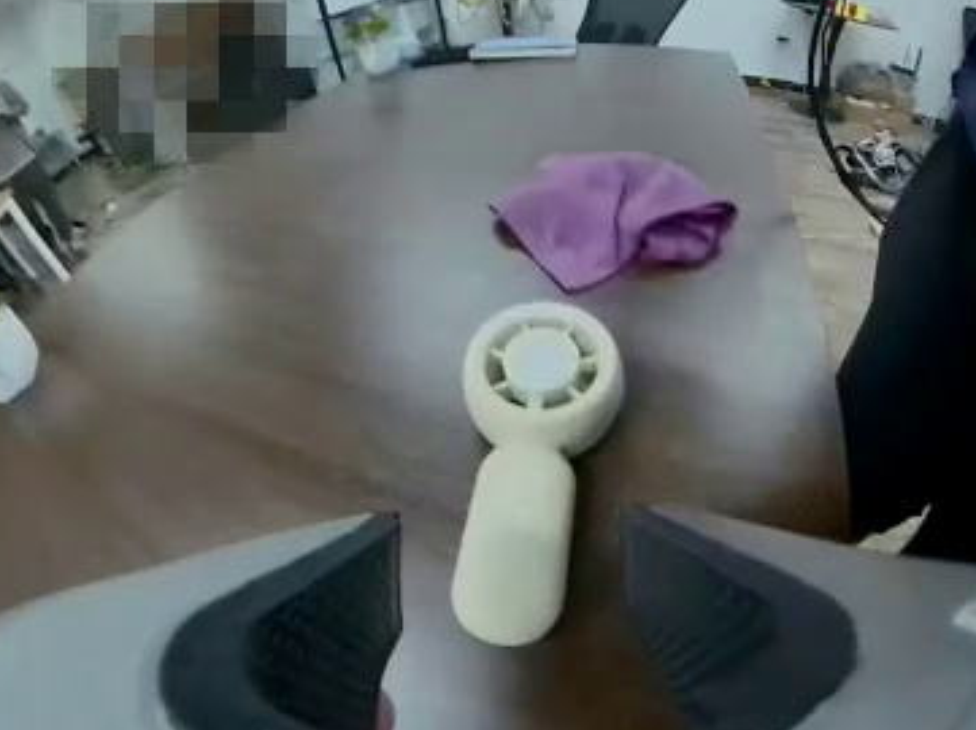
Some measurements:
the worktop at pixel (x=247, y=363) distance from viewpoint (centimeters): 26
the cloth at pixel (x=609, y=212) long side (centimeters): 15
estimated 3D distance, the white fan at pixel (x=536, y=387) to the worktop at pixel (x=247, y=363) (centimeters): 21
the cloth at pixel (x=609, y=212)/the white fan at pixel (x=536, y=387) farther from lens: cloth
